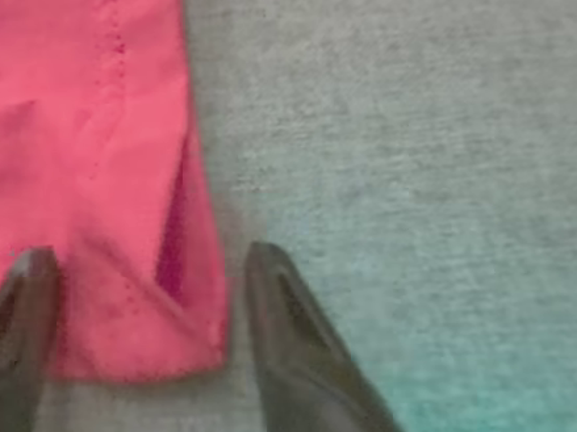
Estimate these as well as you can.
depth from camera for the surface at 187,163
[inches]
Estimated at 4.3in.
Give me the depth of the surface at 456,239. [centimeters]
Estimated at 10.6cm.
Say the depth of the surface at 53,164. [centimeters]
Somewhere near 10.8cm.
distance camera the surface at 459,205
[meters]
Close to 0.109m.
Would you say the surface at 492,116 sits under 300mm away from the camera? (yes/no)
Yes.
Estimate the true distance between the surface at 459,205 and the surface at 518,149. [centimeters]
Somewhere around 1.5cm.
